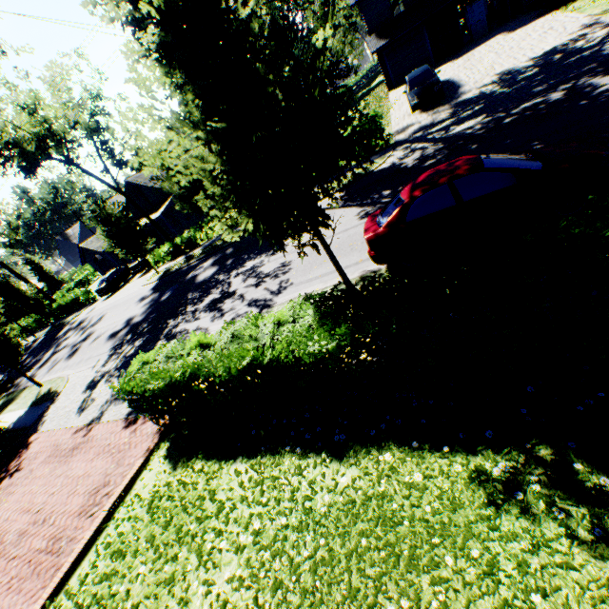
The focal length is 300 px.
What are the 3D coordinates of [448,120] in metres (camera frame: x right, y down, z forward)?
(7.20, -9.20, 15.21)

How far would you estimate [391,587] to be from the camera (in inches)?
120

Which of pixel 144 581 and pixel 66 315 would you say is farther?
pixel 66 315

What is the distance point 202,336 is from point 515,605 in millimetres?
5698

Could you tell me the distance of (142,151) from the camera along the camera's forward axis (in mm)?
4840

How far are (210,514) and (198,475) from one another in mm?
963

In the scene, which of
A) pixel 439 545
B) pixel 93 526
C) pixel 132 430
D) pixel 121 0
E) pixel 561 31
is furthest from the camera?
pixel 561 31

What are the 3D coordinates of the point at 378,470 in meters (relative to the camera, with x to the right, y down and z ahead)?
(0.98, 2.22, 4.06)

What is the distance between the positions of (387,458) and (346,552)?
1.19 m

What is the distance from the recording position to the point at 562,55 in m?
13.7

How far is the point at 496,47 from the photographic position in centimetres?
1917

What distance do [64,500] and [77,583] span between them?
2.95 meters

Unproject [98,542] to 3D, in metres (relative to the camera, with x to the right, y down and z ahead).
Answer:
(-3.88, 4.50, 5.74)

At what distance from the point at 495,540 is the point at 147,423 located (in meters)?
8.37

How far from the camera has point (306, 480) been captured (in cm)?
452

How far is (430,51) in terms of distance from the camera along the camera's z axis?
999 inches

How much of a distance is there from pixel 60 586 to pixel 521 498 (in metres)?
7.37

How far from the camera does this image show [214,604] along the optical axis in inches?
147

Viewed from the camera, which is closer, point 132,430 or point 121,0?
point 121,0

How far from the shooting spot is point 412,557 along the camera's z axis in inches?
124

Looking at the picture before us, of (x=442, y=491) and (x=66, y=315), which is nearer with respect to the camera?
(x=442, y=491)

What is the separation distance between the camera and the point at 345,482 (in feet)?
13.8

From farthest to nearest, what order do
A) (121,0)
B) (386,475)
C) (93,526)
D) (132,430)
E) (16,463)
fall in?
(16,463) → (132,430) → (93,526) → (121,0) → (386,475)
